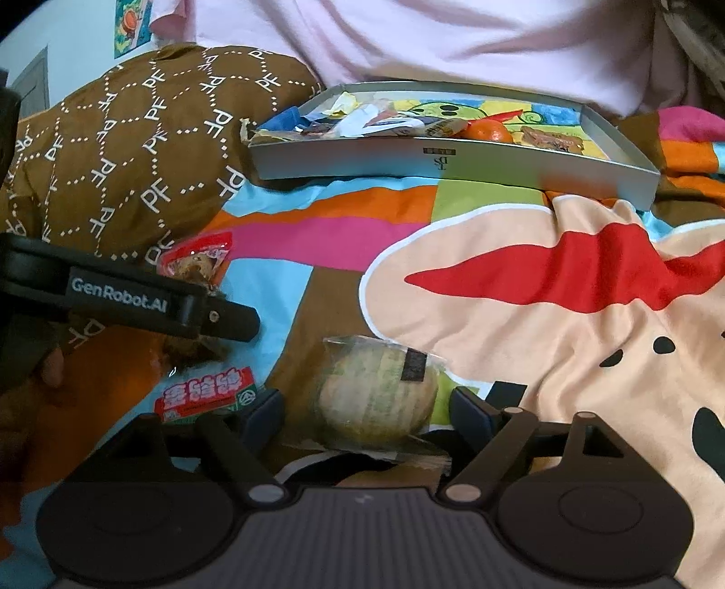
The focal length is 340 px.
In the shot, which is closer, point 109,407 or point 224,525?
point 224,525

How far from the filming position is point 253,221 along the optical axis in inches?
9.48

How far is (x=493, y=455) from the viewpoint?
0.227ft

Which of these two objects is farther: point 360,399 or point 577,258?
point 577,258

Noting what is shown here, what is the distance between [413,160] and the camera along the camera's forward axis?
22.9 centimetres

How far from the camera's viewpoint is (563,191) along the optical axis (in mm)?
207

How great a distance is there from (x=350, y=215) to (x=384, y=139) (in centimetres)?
6.7

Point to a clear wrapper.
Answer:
(378,399)

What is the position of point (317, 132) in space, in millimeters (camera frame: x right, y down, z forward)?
(-44, -170, 279)

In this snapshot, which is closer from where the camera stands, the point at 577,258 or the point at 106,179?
the point at 577,258

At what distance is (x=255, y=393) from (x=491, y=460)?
0.122 metres

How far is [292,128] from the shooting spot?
0.306 metres

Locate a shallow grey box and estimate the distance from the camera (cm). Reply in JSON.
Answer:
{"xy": [453, 158], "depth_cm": 21.9}

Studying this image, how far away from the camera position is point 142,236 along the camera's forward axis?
0.224 m

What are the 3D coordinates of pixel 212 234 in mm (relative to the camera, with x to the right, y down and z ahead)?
(-118, -63, 238)

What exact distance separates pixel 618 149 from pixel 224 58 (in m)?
0.464

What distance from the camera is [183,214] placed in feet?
0.841

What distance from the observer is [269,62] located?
324 millimetres

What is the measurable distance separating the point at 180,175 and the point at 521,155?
292 millimetres
